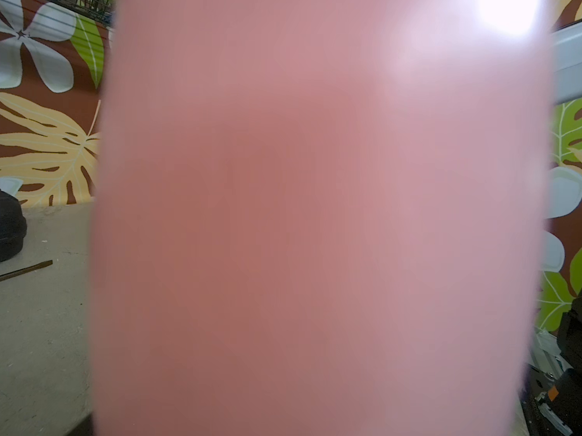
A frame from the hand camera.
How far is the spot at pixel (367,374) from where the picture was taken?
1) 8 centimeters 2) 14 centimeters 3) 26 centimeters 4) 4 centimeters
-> 1
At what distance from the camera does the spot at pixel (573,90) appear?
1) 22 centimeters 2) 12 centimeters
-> 1
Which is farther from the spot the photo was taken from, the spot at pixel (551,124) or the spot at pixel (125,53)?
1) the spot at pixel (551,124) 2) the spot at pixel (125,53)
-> 1
